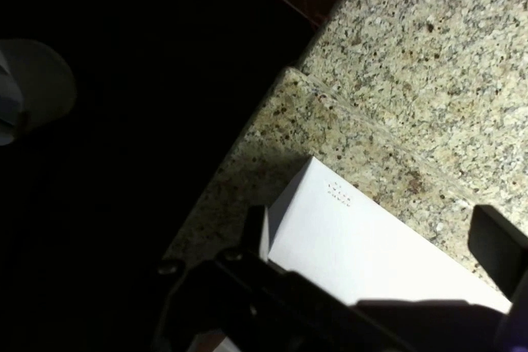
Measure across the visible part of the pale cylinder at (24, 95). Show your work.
True span ≈ 38.1 cm
Endpoints: (24, 39), (24, 134)
Span in pixels = 134 − 39 = 95 px
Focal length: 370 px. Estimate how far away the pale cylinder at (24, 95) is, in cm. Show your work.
Depth = focal length × true span ÷ span in pixels = 370 × 38.1 ÷ 95 = 148.4 cm
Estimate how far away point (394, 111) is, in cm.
60.5
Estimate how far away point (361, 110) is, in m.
0.613
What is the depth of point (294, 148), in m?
0.537
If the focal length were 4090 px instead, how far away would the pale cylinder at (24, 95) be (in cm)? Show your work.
Depth = focal length × true span ÷ span in pixels = 4090 × 38.1 ÷ 95 = 1640.3 cm
